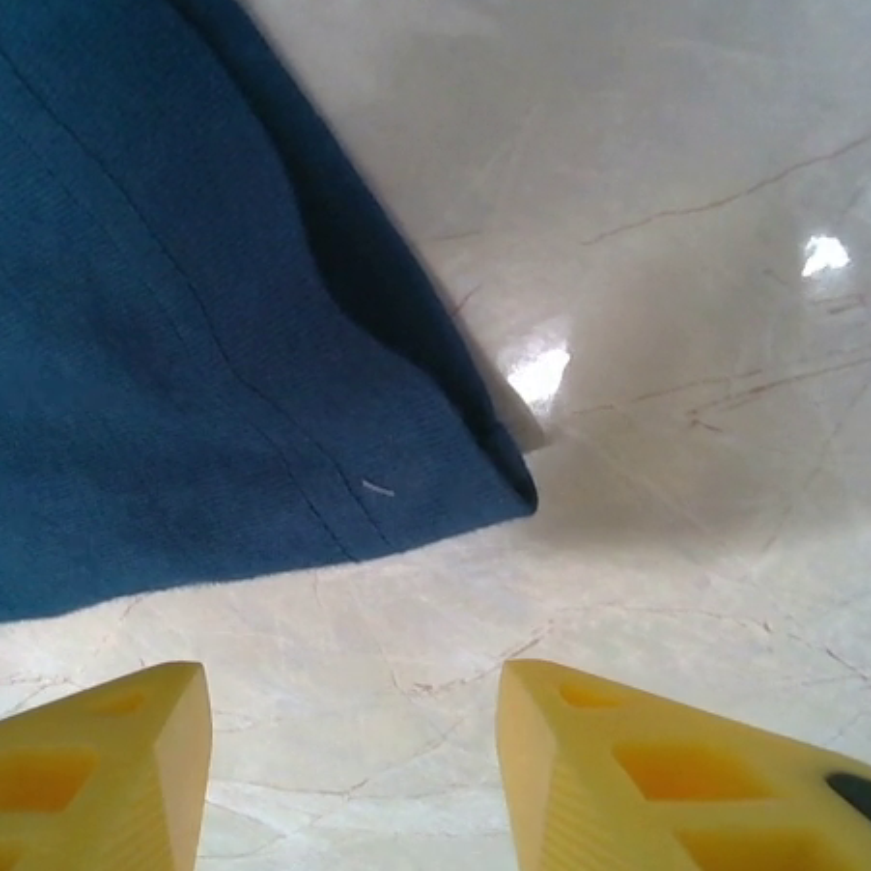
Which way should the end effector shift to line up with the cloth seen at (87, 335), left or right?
In the photo, the cloth seen at (87, 335) is found to the left of the gripper.
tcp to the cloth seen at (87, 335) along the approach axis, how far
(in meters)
For the fingertips to be even with the cloth seen at (87, 335), the arm must advance 0.025 meters.
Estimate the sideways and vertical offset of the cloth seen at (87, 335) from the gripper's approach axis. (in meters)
To line the gripper up with the cloth seen at (87, 335) in its own frame, it should move 0.034 meters to the left and 0.038 meters up.
